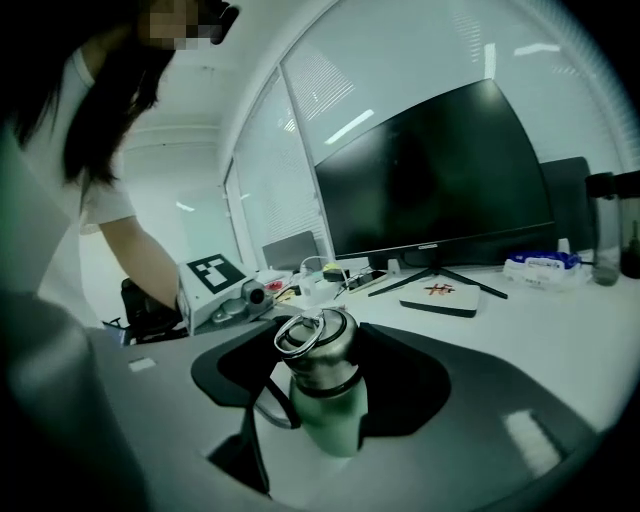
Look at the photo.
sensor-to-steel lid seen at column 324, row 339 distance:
7.9 cm
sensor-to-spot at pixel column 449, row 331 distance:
17.8 cm
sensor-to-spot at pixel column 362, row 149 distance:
37.8 cm
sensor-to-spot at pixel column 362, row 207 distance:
42.4 cm
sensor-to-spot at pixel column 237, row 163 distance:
153.9 cm
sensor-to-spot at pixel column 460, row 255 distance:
33.6 cm
